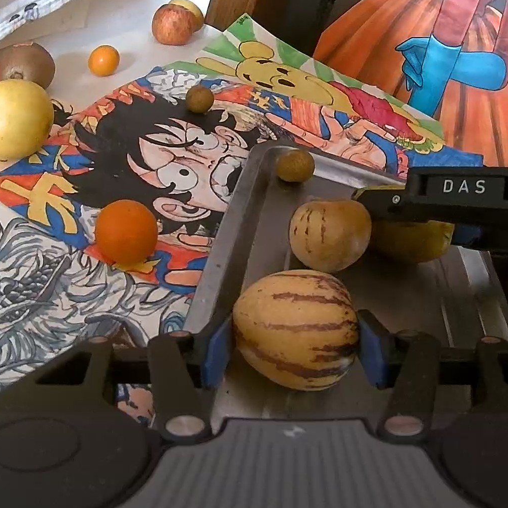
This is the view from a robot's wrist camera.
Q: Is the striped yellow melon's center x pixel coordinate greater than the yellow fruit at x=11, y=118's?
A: Yes.
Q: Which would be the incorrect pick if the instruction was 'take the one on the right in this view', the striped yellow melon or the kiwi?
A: The kiwi.
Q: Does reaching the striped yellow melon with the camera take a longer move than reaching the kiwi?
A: No.
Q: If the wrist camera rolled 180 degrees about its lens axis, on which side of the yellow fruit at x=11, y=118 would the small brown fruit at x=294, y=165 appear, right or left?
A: Left.
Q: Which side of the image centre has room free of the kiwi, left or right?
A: Right.
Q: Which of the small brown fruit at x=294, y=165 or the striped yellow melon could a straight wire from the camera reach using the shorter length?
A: The striped yellow melon.
